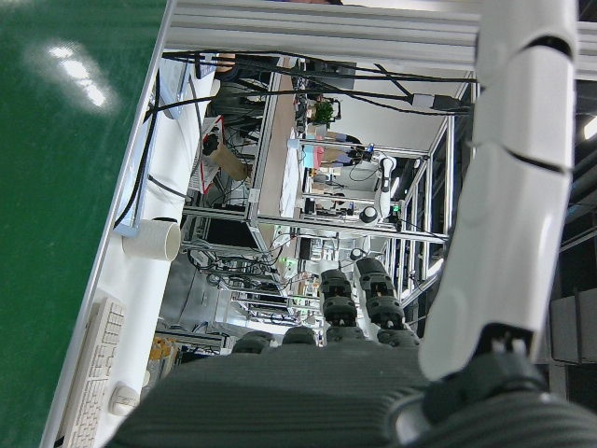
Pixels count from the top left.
From the camera, how far is the surface at (34, 212), in cm?
22.4 cm, roughly.
How far away from the viewer does the surface at (281, 409) sit, in cm?
Close to 7.9 cm.
Depth reading at the surface at (484, 368), in cm?
Its depth is about 6.7 cm.
between the surface at (299, 346) and the surface at (146, 104) which is further from camera
The surface at (146, 104), by depth.
Any idea how far the surface at (34, 212) is from the surface at (281, 409), in cm?
About 20.2 cm, straight-line.
which is deeper the surface at (159, 297) or the surface at (422, 361)
The surface at (159, 297) is further.
how far is it the surface at (484, 368) to the surface at (146, 104)
Answer in cm.
About 34.0 cm apart.
